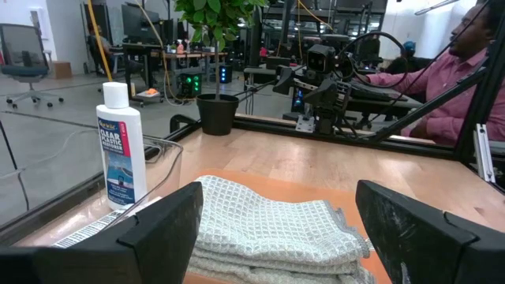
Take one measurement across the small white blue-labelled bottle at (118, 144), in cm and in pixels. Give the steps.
Physical size: about 5.3 cm
Opposite edges: (101, 147), (142, 142)
Size in the image = sqrt((142 - 101)^2 + (147 - 142)^2) = 41 px
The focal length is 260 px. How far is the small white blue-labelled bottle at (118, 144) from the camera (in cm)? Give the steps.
Depth = focal length * physical size / size in the image = 260 * 5.3 / 41 = 33.6 cm
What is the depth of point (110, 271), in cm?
5.0
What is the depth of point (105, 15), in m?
4.427
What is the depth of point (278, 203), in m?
0.305
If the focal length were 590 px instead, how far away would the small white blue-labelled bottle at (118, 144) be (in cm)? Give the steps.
Depth = focal length * physical size / size in the image = 590 * 5.3 / 41 = 76.3 cm
